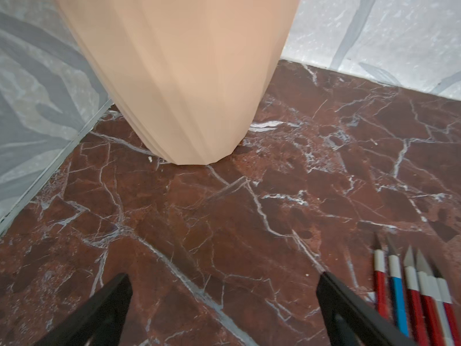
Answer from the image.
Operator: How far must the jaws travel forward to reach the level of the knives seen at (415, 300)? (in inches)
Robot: Something like 2 inches.
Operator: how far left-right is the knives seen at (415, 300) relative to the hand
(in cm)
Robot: 18 centimetres right, roughly.
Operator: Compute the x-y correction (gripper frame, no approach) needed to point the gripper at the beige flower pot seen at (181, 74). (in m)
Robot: In the tool frame, pointing the fingers straight at the beige flower pot seen at (181, 74) calls for a shift of 0.03 metres left and 0.08 metres up.
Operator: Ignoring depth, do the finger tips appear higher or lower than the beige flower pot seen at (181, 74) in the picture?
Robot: In the picture, the finger tips appear lower than the beige flower pot seen at (181, 74).
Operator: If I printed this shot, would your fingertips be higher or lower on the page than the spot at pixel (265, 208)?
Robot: The fingertips are lower in the shot.
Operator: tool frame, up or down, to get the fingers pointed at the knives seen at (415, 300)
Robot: To aim directly at the knives seen at (415, 300), the end effector must shift, in its own frame, down.
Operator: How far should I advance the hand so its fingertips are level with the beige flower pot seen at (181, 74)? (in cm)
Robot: 7 centimetres more.
